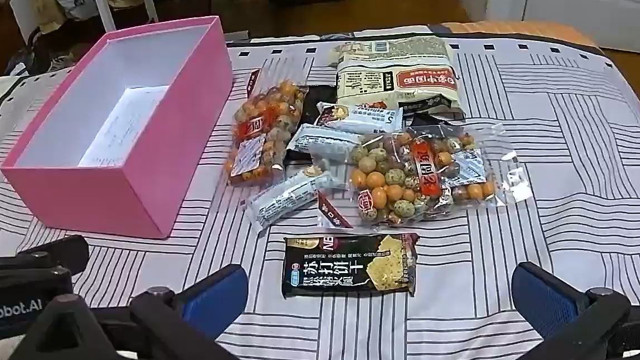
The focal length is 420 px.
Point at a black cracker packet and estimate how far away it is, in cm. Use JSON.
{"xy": [351, 267], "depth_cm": 36.6}
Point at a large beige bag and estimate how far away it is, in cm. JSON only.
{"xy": [396, 73], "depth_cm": 49.4}
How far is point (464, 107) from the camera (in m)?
0.50
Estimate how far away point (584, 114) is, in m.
0.49
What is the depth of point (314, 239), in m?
0.38
